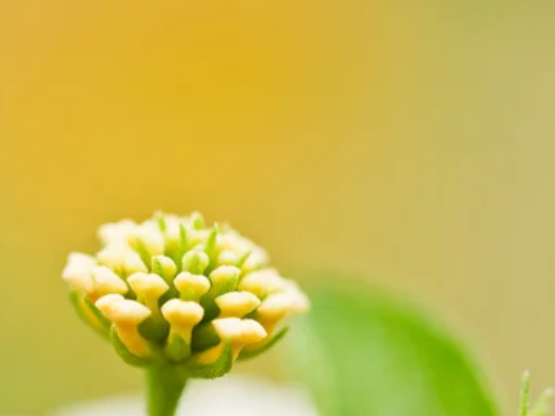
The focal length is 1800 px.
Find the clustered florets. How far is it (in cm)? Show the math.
Location: (183, 294)
Edges: (65, 272), (303, 310)
Size in the image = sqrt((303 - 65)^2 + (310 - 272)^2) = 241 px
Physical size: about 1.6 cm
Depth = focal length * physical size / size in the image = 1800 * 1.6 / 241 = 12.0 cm
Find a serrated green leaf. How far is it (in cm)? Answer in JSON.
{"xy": [402, 392], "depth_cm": 14.6}
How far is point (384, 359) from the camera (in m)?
0.152
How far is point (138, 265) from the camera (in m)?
0.119
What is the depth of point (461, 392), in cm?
14.3
